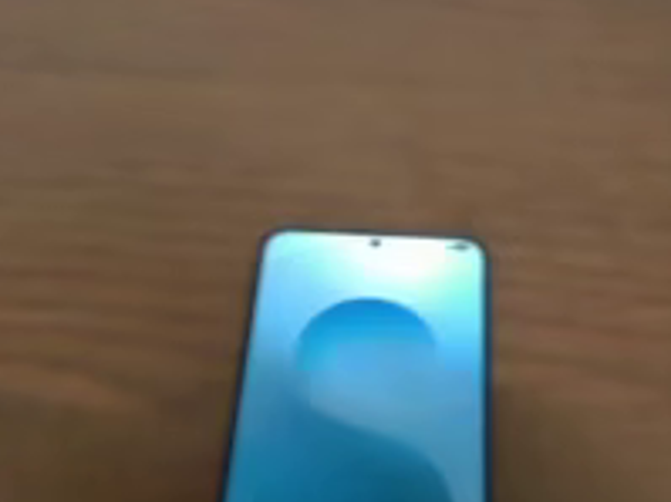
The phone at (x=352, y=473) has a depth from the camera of thirty-one centimetres.
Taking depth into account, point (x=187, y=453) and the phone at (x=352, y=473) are five centimetres apart.
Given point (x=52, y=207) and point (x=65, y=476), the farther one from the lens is point (x=52, y=207).
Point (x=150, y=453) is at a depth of thirty-three centimetres.
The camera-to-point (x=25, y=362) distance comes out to thirty-five centimetres.
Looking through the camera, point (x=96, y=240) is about thirty-eight centimetres away.
